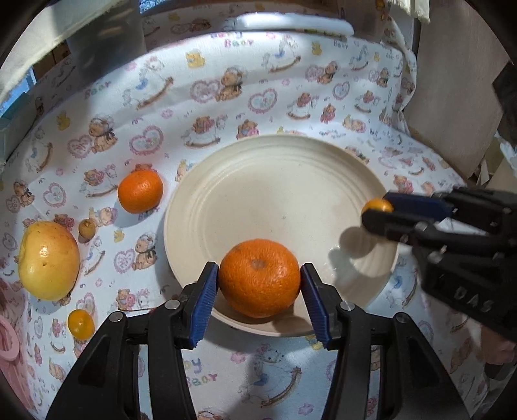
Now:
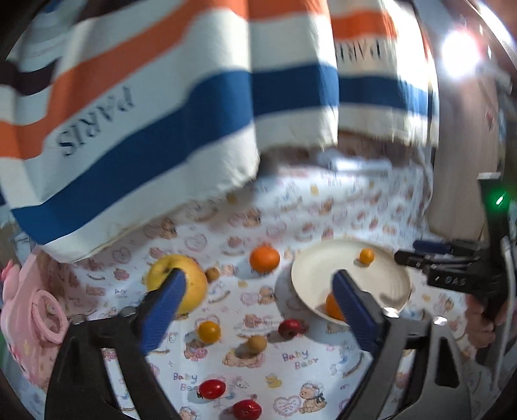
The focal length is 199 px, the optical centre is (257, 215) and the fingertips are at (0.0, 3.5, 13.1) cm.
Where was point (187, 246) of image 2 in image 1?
[49, 204]
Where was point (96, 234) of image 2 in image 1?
out of view
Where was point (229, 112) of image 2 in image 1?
out of view
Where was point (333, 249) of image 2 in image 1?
[255, 154]
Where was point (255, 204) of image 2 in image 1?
[95, 113]
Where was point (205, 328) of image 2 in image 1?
[73, 322]
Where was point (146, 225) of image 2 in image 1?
[5, 201]
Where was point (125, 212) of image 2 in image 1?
out of view
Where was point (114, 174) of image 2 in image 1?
out of view
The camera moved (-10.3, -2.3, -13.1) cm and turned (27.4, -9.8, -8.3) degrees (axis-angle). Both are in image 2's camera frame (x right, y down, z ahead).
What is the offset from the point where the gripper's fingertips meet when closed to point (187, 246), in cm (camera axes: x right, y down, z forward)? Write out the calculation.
In image 1: (49, 204)
Lens distortion: too large to triangulate
Depth ≈ 29.7 cm
Right of the camera ≈ -11.1 cm
Down from the camera ≈ 4.9 cm
From the fingertips = (right, down, depth) − fingertips = (-11.1, 4.9, 29.7) − (0.0, 3.5, 13.1) = (-11.1, 1.4, 16.6) cm
Between the fingers? no
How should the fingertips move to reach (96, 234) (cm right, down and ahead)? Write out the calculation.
In image 1: out of view, so can't triangulate
Depth ≈ 19.6 cm
Right of the camera ≈ -21.1 cm
Down from the camera ≈ 2.4 cm
From the fingertips = (right, down, depth) − fingertips = (-21.1, 2.4, 19.6) − (0.0, 3.5, 13.1) = (-21.1, -1.1, 6.5) cm
Between the fingers? no
